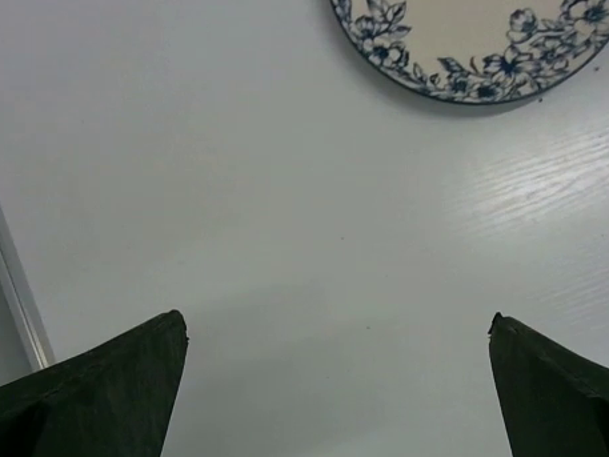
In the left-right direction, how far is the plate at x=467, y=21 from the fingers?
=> Right: 8.6 centimeters.
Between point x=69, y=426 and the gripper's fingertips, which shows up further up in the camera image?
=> The gripper's fingertips.
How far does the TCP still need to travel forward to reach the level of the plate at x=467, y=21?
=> 29.1 centimeters.
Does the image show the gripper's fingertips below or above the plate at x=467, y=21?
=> Below.
